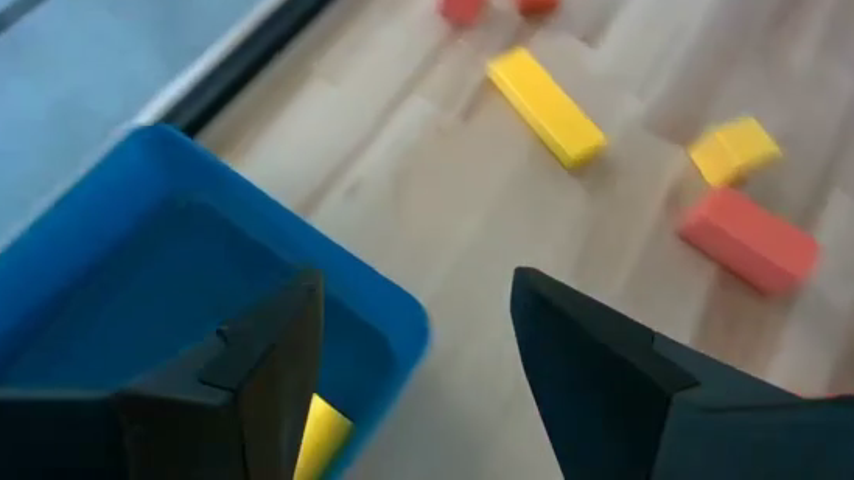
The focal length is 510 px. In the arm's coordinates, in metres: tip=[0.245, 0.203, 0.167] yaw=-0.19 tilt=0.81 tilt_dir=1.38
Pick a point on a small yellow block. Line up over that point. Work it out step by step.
Small yellow block: pixel (324, 431)
Where the gripper would land: (405, 374)
Error right in the picture ≈ -0.038 m
Error up in the picture ≈ -0.021 m
Picture right, in the arm's axes = (cos(yaw), sin(yaw)) = (cos(-0.19), sin(-0.19)) = (0.982, -0.189)
Picture up, in the arm's axes = (-sin(yaw), cos(yaw)) = (0.189, 0.982)
Move = error right × picture right + error up × picture up = -0.038 × (0.982, -0.189) + (-0.021) × (0.189, 0.982) = (-0.041, -0.013) m
Target = tip + move = (0.245, 0.203) + (-0.041, -0.013) = (0.204, 0.190) m
Distance to move = √((-0.041)² + (-0.013)²) = 0.043 m
Lined up already (within 0.02 m)? 0.043 ≥ 0.02, so no
